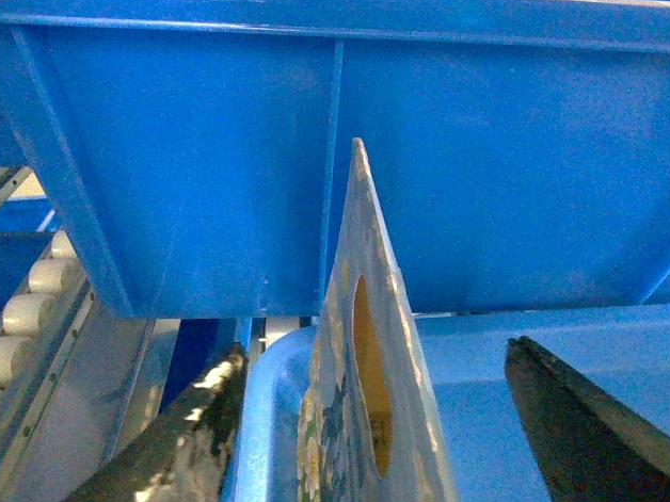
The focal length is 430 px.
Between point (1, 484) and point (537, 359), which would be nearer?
point (537, 359)

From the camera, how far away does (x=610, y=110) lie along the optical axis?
17.2 centimetres

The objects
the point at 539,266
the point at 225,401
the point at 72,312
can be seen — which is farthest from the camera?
the point at 72,312

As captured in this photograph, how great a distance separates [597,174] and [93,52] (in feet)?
0.69

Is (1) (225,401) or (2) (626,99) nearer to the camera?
(1) (225,401)

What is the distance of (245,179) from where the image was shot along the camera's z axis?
181 mm

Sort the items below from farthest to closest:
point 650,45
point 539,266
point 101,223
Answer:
1. point 539,266
2. point 101,223
3. point 650,45

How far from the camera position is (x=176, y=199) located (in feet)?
0.61

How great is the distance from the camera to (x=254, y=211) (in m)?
0.19

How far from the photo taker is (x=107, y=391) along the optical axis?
21.7 cm

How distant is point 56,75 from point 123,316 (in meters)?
0.13

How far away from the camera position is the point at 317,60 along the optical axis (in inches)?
5.81

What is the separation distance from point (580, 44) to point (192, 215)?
0.16 m

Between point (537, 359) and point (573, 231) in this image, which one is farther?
point (573, 231)

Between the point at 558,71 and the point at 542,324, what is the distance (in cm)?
14.4

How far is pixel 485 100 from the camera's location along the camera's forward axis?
16.4cm

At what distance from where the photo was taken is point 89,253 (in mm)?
200

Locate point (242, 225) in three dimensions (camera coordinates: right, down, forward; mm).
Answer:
(-42, -12, 195)

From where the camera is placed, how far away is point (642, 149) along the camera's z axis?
18.9 cm

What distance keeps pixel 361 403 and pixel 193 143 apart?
4.67 inches

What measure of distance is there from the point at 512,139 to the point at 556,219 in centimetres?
5.7

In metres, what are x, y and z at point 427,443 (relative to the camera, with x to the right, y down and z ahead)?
(0.014, 0.030, 0.066)

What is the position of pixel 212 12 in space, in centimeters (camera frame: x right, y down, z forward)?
(-3.8, -7.4, 13.4)
